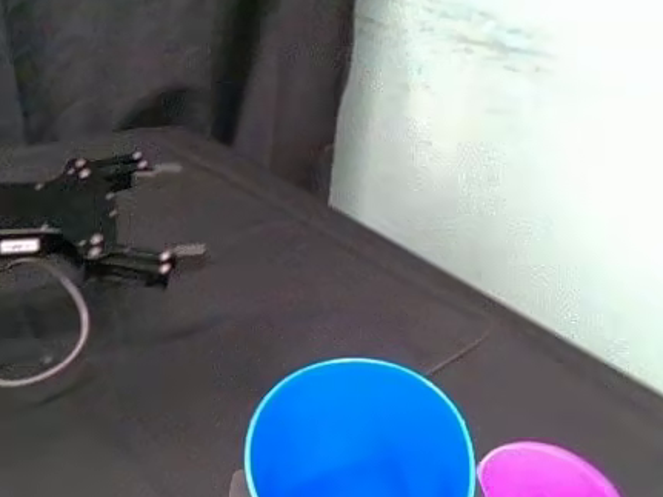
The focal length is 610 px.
**Estimate the distance from the camera to the spot at <451, 37>. (Unit: cm) Leave out the unit.**
84.7

**need distance the spot at <394, 342> to the spot at <451, 37>
(Unit: cm) Leave out the unit.**
51.7

**I need to know which of the spot at <259, 348> and the spot at <303, 493> is farther from the camera.**
spot at <259, 348>

